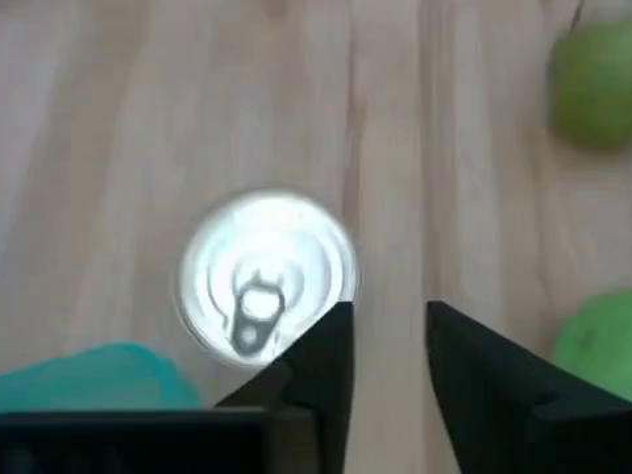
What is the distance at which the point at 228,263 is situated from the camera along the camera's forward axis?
244 millimetres

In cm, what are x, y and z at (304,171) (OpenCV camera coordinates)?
(-0.6, -4.0, 26.4)

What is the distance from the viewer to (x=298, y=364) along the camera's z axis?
7.2cm

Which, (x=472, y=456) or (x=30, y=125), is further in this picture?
(x=30, y=125)

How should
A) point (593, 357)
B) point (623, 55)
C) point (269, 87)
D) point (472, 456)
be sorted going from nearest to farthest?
point (472, 456) < point (593, 357) < point (623, 55) < point (269, 87)

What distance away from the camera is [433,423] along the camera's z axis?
0.215 meters

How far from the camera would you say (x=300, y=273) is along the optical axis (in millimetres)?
242

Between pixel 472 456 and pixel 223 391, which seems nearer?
pixel 472 456

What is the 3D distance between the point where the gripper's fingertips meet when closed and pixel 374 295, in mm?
131

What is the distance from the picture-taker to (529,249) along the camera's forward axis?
24.6 cm

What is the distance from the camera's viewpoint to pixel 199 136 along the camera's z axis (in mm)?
274

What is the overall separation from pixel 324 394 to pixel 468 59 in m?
0.295

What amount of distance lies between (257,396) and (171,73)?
277mm

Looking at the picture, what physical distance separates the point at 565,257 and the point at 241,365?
197 mm

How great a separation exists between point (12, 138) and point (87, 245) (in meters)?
0.089

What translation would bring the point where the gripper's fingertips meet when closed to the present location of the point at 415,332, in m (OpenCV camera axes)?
(0.036, 0.032, 0.122)

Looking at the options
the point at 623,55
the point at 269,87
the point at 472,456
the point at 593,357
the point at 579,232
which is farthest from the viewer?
the point at 269,87

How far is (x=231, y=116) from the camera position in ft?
0.912

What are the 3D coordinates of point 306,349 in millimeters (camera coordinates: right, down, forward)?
(-2, 20, 77)

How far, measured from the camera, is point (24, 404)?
221 millimetres

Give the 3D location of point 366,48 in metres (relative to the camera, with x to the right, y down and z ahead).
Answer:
(0.036, -0.132, 0.297)

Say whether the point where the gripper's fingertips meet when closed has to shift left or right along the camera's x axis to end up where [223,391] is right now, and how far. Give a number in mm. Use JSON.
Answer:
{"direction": "left", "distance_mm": 66}

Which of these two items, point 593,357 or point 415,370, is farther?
point 415,370

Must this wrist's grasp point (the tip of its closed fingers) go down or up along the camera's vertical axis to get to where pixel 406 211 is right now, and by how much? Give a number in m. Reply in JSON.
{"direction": "up", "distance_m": 0.036}

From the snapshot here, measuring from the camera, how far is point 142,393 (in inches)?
8.71

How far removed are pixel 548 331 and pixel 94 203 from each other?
271 mm

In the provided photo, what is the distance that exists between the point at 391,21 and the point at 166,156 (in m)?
0.184
